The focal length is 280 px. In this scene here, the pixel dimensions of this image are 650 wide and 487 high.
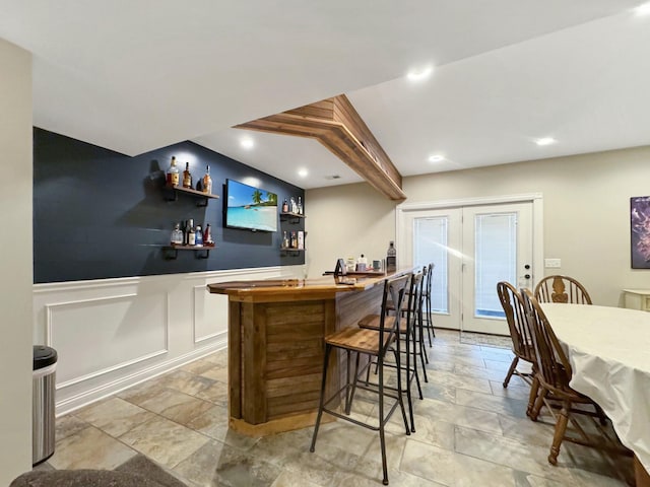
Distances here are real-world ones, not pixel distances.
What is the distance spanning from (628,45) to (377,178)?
2.20 m

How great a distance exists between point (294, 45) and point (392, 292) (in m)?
1.35

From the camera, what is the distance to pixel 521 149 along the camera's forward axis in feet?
11.5

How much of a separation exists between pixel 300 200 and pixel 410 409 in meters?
4.01

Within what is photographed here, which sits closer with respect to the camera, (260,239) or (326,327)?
(326,327)

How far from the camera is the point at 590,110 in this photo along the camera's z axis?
8.28 ft

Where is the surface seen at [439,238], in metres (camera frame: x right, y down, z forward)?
(1.84, -0.07, 4.50)

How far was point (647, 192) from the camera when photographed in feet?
11.1

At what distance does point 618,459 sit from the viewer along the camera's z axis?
1.66 m

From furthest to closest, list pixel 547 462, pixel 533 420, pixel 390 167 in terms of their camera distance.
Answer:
pixel 390 167 > pixel 533 420 > pixel 547 462

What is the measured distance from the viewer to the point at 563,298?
3.02 metres

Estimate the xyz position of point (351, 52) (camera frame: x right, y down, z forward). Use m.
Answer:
(0.13, -0.90, 1.31)

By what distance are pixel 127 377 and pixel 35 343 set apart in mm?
796

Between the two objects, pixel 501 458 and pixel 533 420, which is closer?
pixel 501 458

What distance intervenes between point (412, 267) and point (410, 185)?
1.48 m

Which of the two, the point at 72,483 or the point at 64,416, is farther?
the point at 64,416

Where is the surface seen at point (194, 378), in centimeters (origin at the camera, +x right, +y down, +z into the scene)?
(-128, 133, 273)

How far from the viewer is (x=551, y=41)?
5.55ft

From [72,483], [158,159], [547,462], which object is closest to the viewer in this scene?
[72,483]

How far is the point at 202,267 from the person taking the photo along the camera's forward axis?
3285mm

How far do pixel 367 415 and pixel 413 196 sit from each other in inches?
137

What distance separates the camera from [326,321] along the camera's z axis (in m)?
2.01

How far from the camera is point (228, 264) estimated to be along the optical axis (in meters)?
3.65
